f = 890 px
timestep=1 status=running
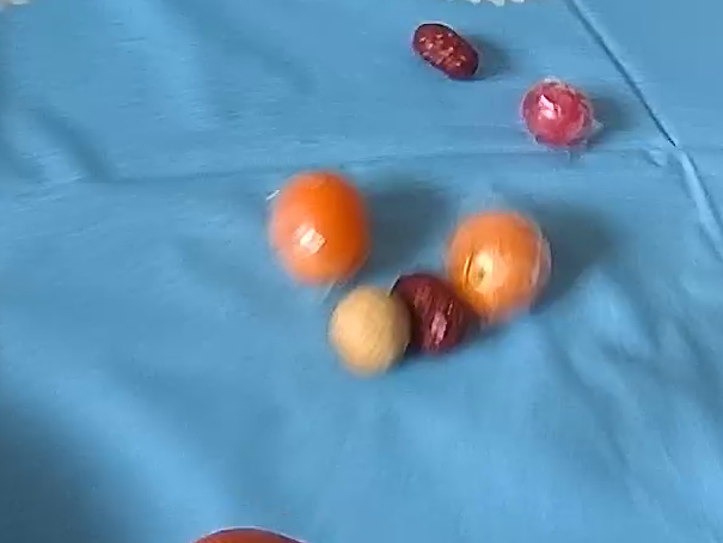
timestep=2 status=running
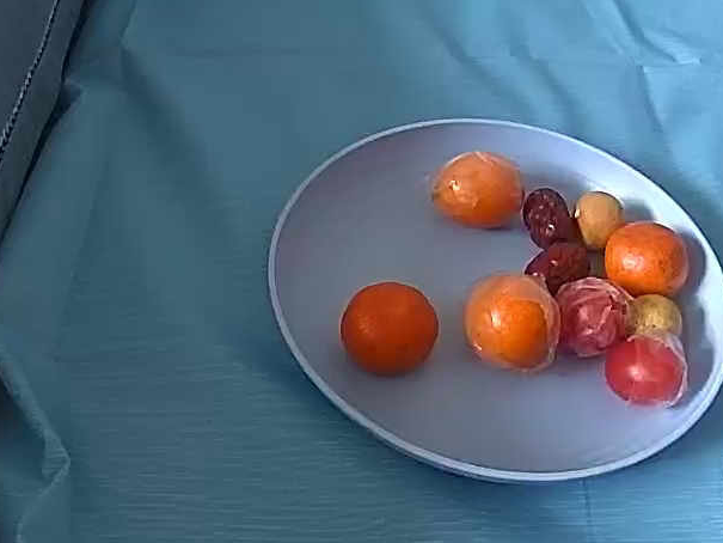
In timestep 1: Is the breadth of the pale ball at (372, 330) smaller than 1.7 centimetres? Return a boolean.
False
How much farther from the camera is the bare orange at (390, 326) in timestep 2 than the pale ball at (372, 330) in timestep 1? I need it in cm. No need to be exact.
5 centimetres.
